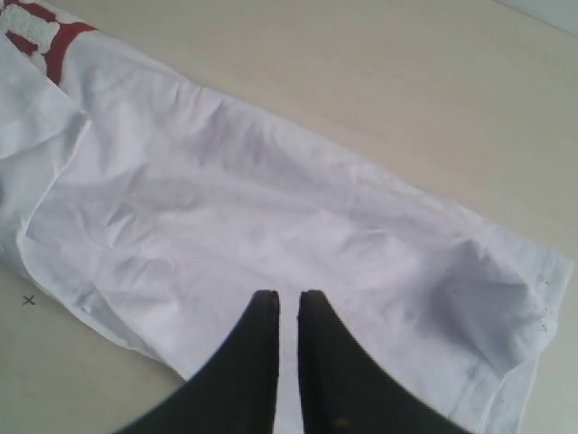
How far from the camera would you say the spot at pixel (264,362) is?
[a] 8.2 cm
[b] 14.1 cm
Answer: [a]
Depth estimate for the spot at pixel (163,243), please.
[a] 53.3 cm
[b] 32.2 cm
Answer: [b]
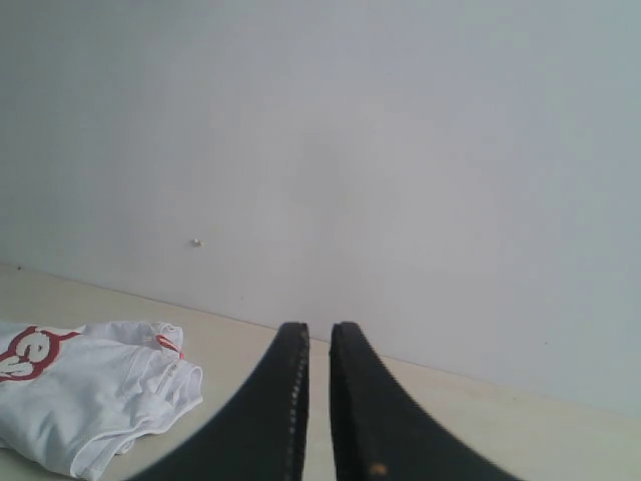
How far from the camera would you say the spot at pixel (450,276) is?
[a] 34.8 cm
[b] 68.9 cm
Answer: [b]
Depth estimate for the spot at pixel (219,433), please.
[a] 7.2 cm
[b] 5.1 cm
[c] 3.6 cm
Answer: [a]
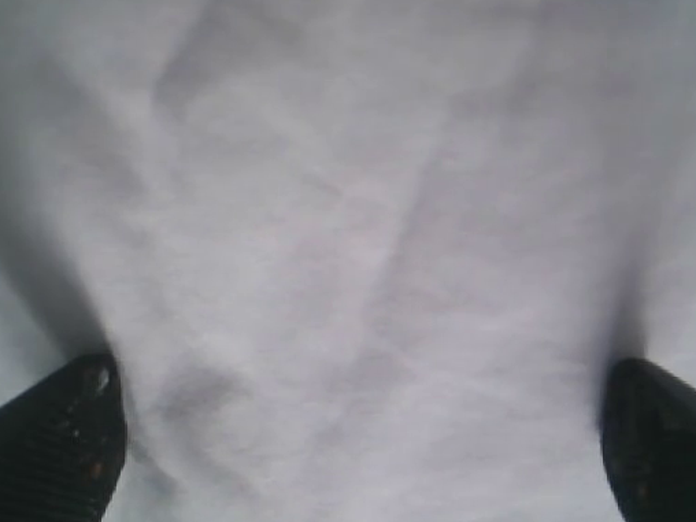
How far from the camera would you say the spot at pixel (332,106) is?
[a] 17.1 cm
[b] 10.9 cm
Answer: [b]
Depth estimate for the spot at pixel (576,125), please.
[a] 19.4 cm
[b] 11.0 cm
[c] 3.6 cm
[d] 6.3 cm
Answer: [b]
